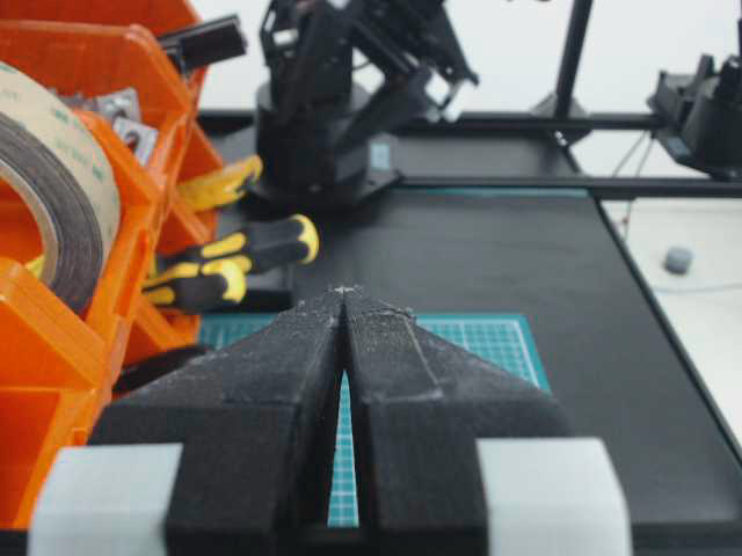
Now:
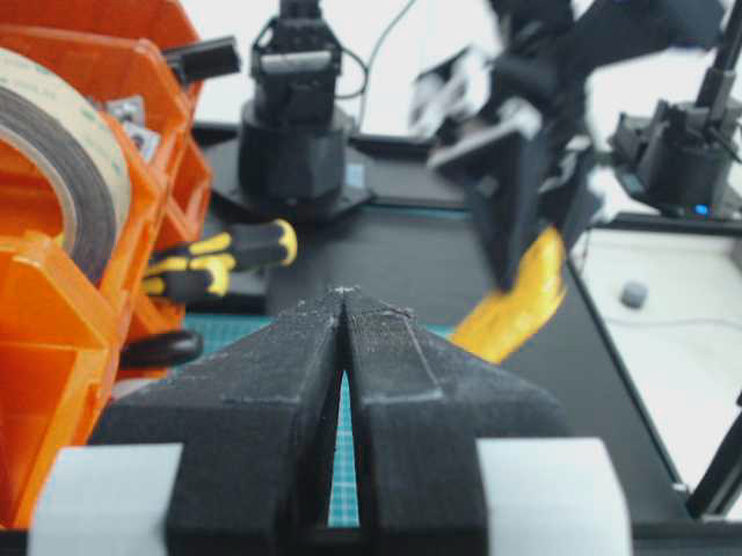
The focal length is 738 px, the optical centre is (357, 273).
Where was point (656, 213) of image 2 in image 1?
[705, 177]
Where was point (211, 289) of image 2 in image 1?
[226, 295]
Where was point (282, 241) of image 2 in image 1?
[301, 238]
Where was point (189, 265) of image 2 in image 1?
[201, 271]
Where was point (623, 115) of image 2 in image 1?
[662, 73]
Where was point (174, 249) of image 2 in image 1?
[184, 253]
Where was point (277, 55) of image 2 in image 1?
[287, 31]
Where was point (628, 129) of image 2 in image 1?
[669, 88]
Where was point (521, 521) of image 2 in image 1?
on the gripper
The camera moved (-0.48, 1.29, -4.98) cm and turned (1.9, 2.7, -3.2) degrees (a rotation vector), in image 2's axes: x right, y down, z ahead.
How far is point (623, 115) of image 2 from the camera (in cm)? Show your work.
In image 1: (662, 73)
Lens distortion: small
With the camera's turn undone = (662, 73) rotated by (-1.9, -2.7, 3.2) degrees = (629, 118)
Disparity in x = 629 - 623 = 6 px, too small to triangulate
Depth by eye ≈ 101.3 cm
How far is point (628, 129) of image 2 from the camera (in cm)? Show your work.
In image 1: (669, 88)
Lens distortion: small
With the camera's turn undone = (669, 88) rotated by (-1.9, -2.7, 3.2) degrees = (636, 133)
Disparity in x = 636 - 628 = 8 px, too small to triangulate
Depth by eye ≈ 97.1 cm
